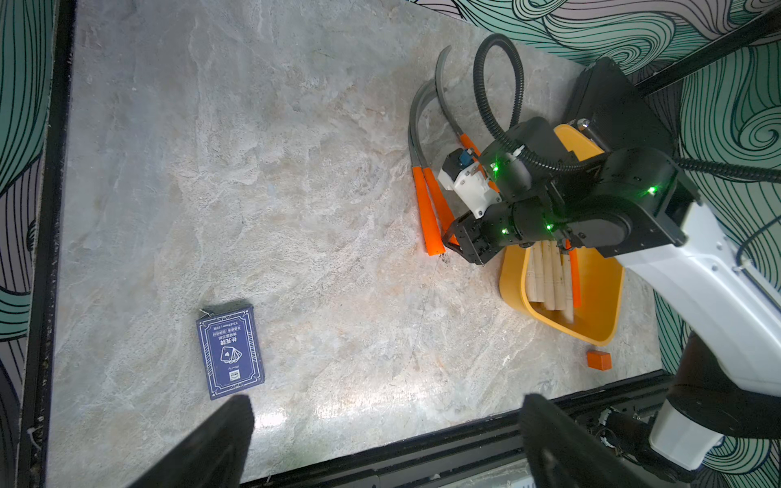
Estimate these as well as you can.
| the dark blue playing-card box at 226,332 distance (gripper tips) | 31.0 cm |
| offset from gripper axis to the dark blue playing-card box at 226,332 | left: 19.3 cm; down: 14.8 cm |
